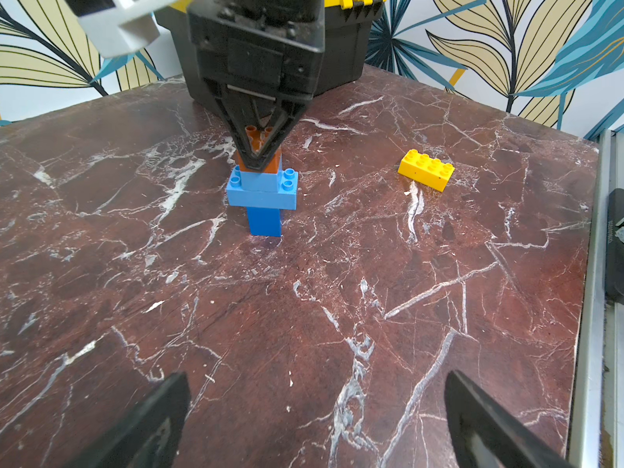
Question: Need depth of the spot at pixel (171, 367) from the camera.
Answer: Around 19.7 centimetres

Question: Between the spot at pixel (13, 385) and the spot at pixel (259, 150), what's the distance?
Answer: Around 23.2 centimetres

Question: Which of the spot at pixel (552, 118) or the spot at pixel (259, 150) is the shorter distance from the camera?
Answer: The spot at pixel (259, 150)

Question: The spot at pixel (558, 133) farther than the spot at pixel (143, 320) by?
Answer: Around 24.9 centimetres

